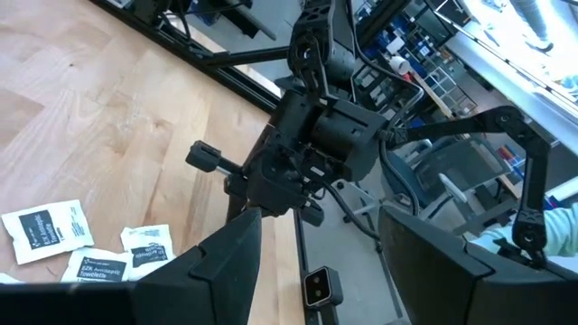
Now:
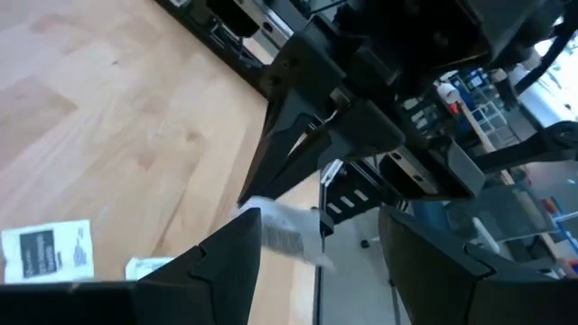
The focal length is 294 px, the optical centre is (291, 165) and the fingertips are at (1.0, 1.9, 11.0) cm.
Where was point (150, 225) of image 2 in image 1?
[135, 201]
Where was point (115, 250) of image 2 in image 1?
[108, 222]
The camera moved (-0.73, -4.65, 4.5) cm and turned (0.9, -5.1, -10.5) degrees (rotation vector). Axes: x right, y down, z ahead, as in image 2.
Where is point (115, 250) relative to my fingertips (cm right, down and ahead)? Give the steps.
Same point in image 1: (108, 222)
Lens distortion: small
With the camera's turn undone = (108, 222) rotated by (-0.9, 5.1, 10.5) degrees = (135, 193)
Parallax in y = 193 - 250 = -57 px
Pixels from centre = 193 - 165 = 28 px
Depth = (focal length * move down - pixels from centre * move ahead) / parallax = (294 * (-4.65) - 28 * 4.5) / (-57) = (-1367.1 - 126) / (-57) = -1493.1 / (-57) = 26.2 cm
Right of the camera: about -15.9 cm
Down from the camera: about 7.7 cm
Offset = (right, down, depth) - fingertips = (-15.9, 7.7, 26.2) - (1.0, 1.9, 11.0) = (-16.9, 5.8, 15.2) cm
Between the fingers? no
